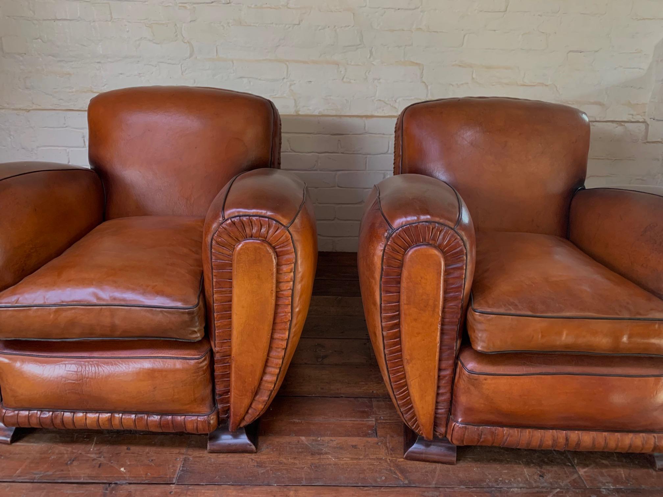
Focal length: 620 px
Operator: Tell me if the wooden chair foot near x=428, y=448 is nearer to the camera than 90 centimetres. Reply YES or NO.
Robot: NO
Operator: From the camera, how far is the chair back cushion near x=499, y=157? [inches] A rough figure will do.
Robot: The camera is 64 inches from the chair back cushion near x=499, y=157.
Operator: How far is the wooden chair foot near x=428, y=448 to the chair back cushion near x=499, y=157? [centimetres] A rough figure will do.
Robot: The distance is about 77 centimetres.
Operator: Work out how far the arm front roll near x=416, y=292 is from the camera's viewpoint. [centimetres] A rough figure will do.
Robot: Around 120 centimetres.
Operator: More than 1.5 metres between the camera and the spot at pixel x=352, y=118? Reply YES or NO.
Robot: YES
